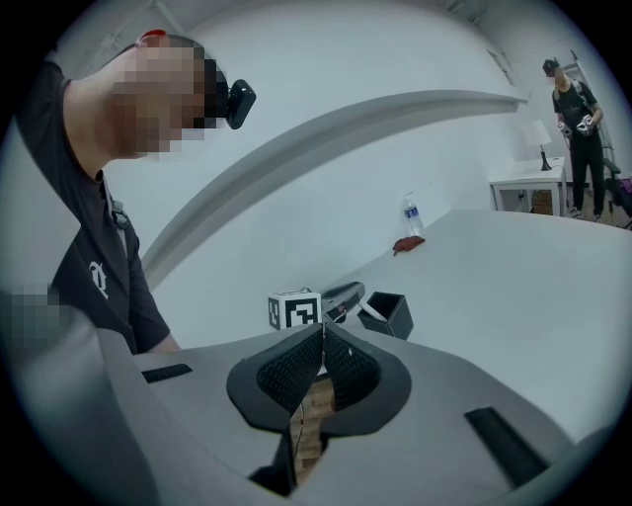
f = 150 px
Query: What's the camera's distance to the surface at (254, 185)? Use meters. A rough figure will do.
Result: Close to 0.65 meters.
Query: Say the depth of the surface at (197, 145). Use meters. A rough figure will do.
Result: About 0.45 meters.
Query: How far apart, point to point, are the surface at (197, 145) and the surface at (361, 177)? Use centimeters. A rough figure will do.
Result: Roughly 77 centimeters in a straight line.
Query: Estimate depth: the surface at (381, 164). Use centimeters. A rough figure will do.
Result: It's 66 centimeters away.
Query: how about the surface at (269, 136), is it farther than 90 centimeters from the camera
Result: nope
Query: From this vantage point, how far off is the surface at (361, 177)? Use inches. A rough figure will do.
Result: Approximately 27 inches.
